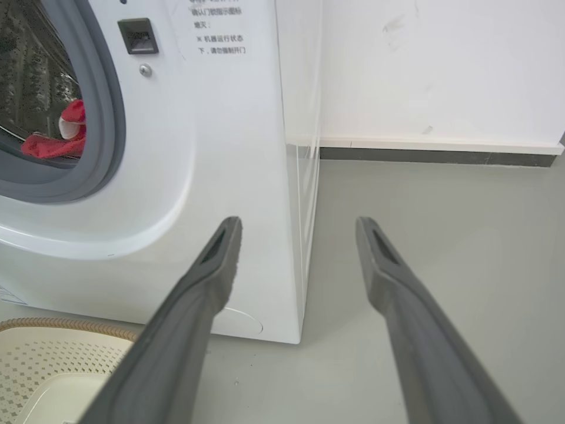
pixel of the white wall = <449, 70>
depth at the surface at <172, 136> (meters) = 0.253
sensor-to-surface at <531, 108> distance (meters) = 0.704
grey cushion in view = No.
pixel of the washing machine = <213, 118>
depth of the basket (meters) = 0.457
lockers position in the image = No lockers in this image.
